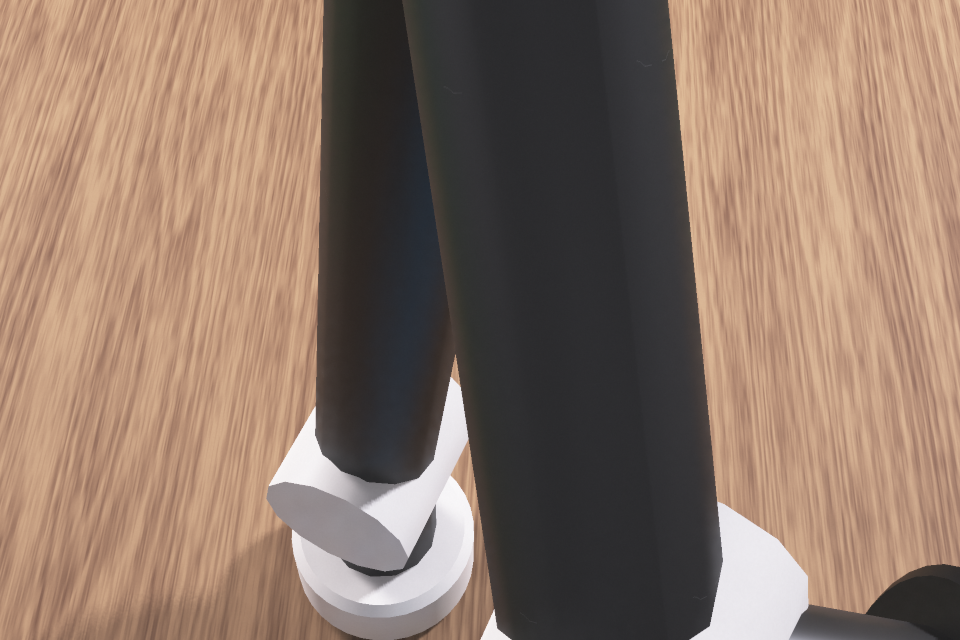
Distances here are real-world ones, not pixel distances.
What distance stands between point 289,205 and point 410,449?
10.94 inches

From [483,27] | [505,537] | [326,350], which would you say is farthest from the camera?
[326,350]

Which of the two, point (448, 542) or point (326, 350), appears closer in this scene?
point (326, 350)

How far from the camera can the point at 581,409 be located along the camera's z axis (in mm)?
226

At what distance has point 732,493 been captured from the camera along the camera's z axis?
61.2 centimetres

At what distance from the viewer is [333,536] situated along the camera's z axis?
0.50m

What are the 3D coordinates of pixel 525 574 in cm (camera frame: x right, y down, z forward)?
(0.8, 4.7, 24.1)

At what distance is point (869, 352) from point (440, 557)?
24.8 centimetres

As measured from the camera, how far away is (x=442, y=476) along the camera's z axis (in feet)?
1.64

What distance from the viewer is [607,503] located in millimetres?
231

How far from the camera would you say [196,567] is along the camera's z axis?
0.59 metres

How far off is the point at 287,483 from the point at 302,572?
0.09 metres

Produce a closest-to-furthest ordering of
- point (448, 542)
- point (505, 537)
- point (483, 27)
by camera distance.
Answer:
1. point (483, 27)
2. point (505, 537)
3. point (448, 542)

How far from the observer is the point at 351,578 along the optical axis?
55.0cm

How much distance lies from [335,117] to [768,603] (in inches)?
5.88

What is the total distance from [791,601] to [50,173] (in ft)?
1.82

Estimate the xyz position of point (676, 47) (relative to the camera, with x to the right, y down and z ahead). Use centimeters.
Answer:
(11.5, -15.9, 77.0)

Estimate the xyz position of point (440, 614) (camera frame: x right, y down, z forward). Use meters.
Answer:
(-0.017, 0.127, 0.567)

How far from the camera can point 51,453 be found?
0.62m

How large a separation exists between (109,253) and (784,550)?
49.9 cm

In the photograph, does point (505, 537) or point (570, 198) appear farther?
point (505, 537)

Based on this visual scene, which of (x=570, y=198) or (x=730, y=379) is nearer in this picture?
(x=570, y=198)

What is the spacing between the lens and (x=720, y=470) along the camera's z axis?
2.030ft
